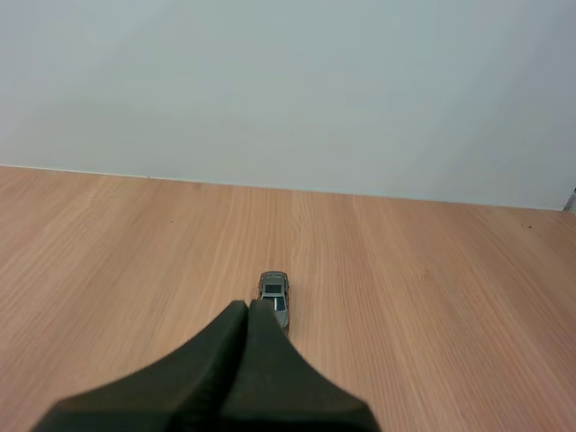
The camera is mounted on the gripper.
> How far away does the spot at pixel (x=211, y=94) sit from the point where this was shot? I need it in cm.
The spot at pixel (x=211, y=94) sits 42.4 cm from the camera.
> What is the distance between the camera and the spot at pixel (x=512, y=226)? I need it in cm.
The spot at pixel (x=512, y=226) appears at a camera distance of 45.2 cm.
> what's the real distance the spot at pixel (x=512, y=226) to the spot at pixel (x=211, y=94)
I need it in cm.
The spot at pixel (x=512, y=226) and the spot at pixel (x=211, y=94) sit about 42.0 cm from each other.
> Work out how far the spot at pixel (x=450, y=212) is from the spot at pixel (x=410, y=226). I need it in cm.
In the real scene, the spot at pixel (x=450, y=212) and the spot at pixel (x=410, y=226) are separated by 7.9 cm, point to point.
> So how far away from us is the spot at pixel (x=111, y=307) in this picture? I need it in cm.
The spot at pixel (x=111, y=307) is at a depth of 28.5 cm.
